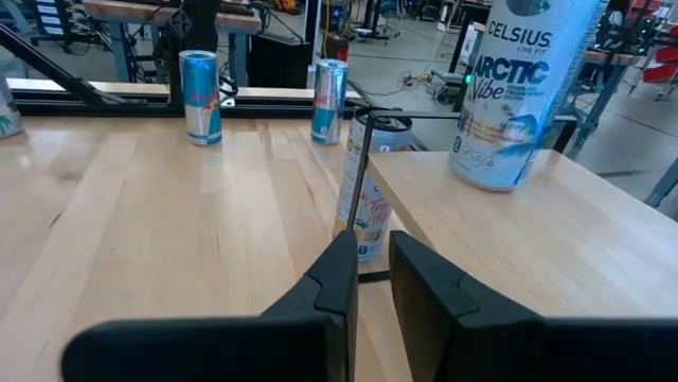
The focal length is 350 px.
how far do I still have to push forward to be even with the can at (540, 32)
10.6 centimeters ahead.
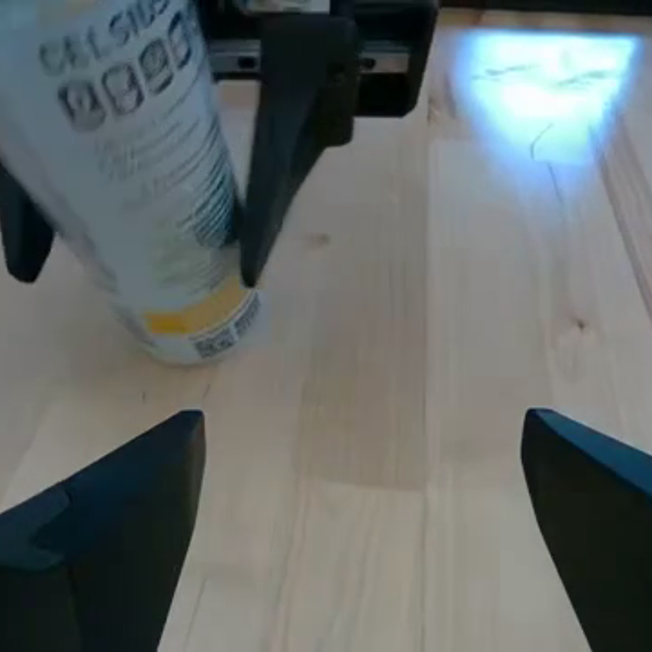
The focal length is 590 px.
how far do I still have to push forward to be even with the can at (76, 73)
3.8 centimeters ahead.
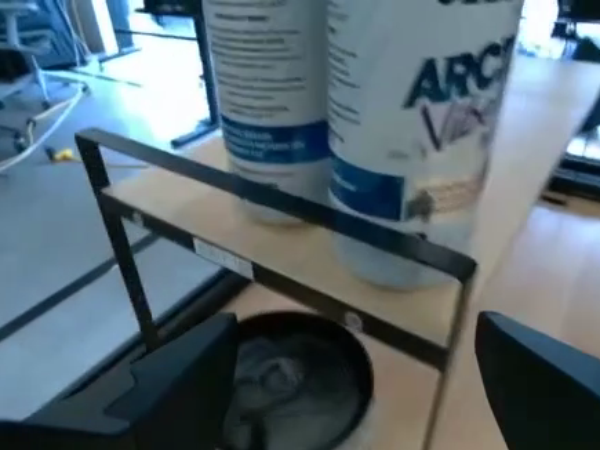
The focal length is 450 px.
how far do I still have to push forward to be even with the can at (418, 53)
3.8 centimeters ahead.
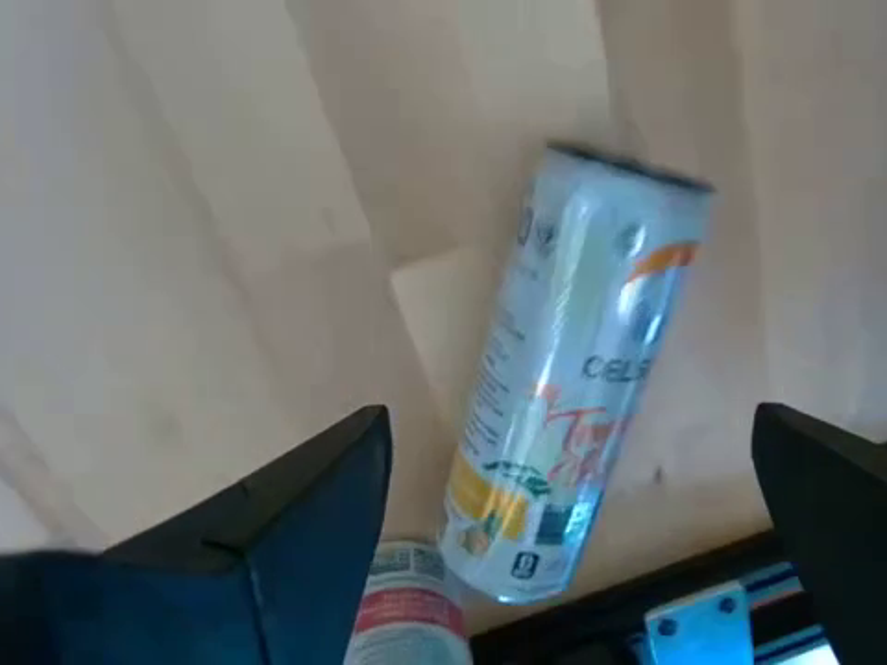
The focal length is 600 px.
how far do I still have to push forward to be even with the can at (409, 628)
6.3 centimeters ahead.
